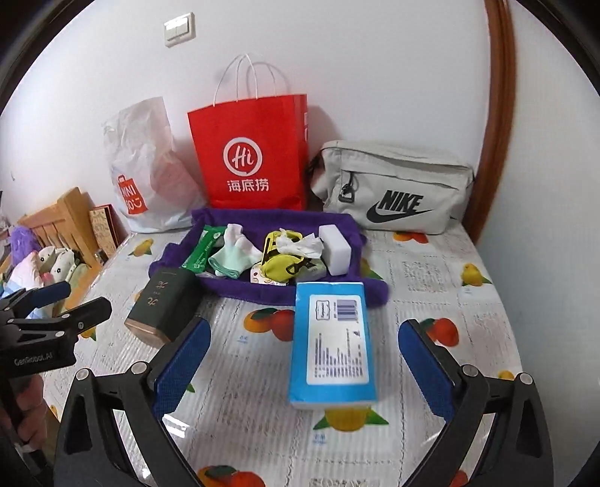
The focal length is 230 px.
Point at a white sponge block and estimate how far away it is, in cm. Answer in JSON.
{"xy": [336, 249], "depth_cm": 34.0}
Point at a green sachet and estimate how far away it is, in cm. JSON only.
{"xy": [204, 249], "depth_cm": 39.8}
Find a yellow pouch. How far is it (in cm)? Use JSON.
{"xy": [283, 264], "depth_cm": 34.3}
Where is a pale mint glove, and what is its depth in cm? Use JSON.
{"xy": [234, 256], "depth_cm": 39.1}
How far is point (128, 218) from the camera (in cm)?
49.1
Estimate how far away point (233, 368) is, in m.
0.27
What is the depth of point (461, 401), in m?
0.05
